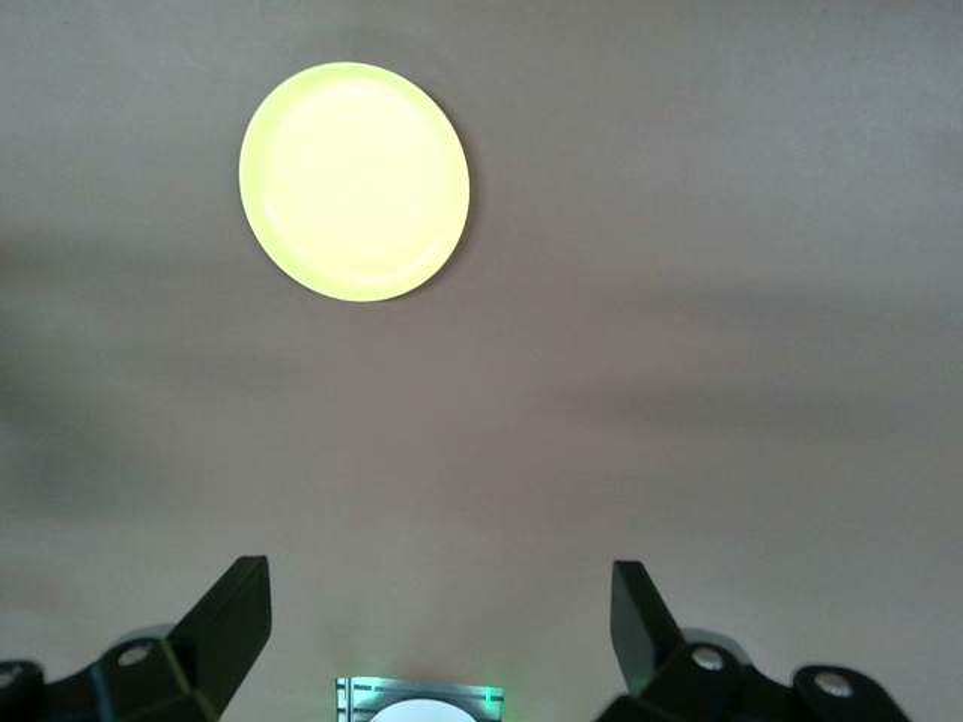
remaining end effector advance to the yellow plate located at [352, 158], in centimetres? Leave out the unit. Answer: 33.2
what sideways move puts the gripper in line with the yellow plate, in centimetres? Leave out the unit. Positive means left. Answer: +9.3
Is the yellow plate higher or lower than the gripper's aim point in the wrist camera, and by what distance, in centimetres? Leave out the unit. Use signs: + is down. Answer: -18.9
